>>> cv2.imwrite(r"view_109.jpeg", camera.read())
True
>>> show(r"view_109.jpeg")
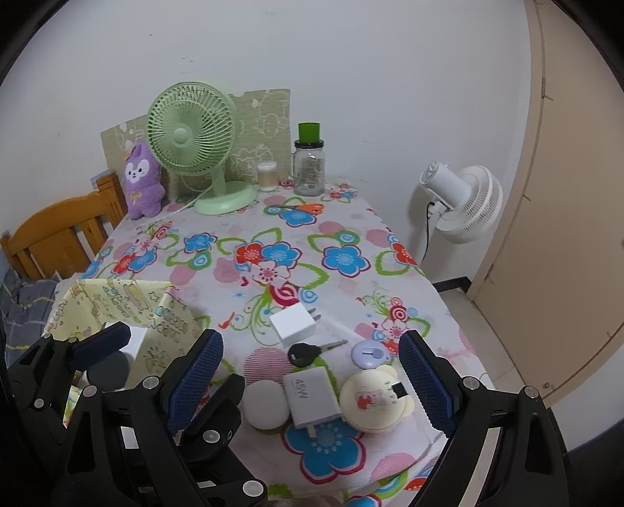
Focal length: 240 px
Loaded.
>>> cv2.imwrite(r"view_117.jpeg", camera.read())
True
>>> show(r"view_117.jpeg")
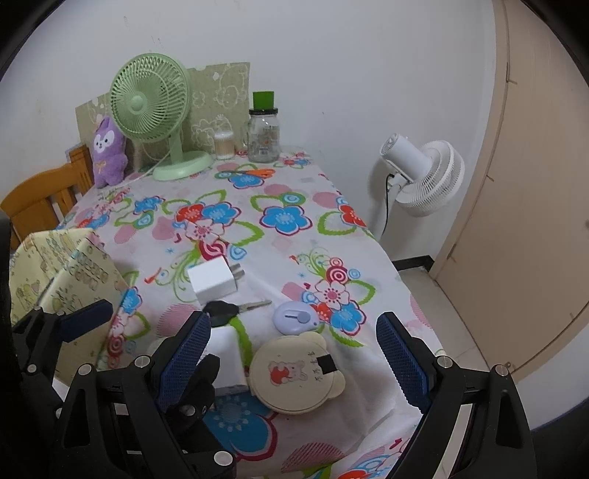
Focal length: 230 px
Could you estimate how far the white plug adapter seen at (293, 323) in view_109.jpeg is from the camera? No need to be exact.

I'd estimate 0.28 metres.

